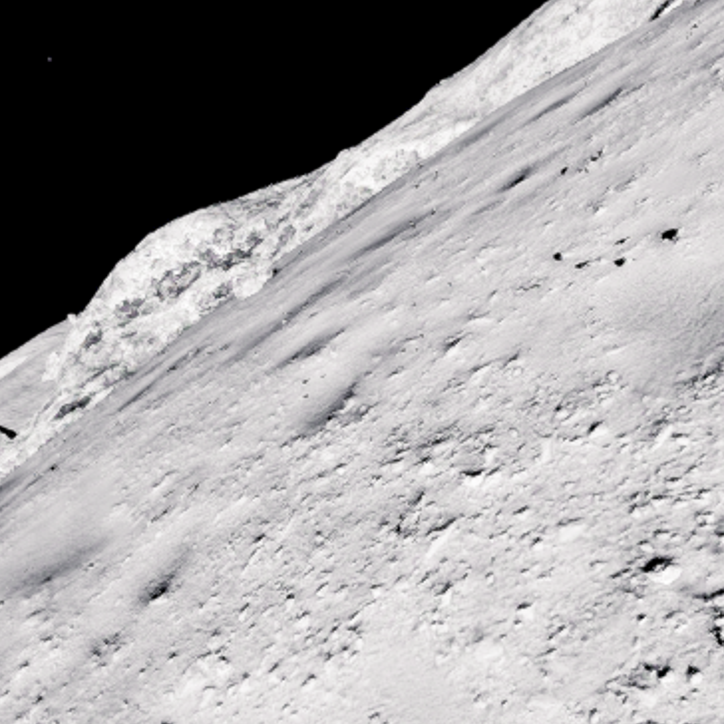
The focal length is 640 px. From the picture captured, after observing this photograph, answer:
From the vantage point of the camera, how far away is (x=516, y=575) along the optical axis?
2357mm

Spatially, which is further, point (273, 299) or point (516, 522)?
point (273, 299)

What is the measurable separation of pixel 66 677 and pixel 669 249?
386 cm

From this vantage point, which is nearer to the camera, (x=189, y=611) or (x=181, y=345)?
(x=189, y=611)

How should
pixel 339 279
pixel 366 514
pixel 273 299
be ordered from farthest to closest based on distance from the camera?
pixel 273 299, pixel 339 279, pixel 366 514

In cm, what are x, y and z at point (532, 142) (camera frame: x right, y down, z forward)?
(166, -217, 626)

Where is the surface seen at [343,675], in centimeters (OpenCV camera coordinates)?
(-8, 116, 244)

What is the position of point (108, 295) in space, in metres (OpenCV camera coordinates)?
(-4.90, -1.31, 11.96)

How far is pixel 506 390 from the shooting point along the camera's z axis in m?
3.19

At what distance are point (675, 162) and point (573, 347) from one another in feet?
5.54

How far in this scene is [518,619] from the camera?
2221mm

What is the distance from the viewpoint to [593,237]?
3840 mm

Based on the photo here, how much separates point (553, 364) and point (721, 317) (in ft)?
2.37

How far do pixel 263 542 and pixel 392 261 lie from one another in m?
3.03

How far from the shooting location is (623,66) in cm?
664

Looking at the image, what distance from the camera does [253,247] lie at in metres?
11.4

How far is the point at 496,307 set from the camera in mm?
3849

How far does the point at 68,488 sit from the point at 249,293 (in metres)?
3.51

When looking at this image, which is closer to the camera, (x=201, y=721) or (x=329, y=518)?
(x=201, y=721)

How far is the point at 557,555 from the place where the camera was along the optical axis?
2.33 metres

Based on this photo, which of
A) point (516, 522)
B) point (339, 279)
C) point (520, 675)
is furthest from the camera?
point (339, 279)

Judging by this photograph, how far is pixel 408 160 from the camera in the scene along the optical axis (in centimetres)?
951

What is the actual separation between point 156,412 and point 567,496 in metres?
4.48
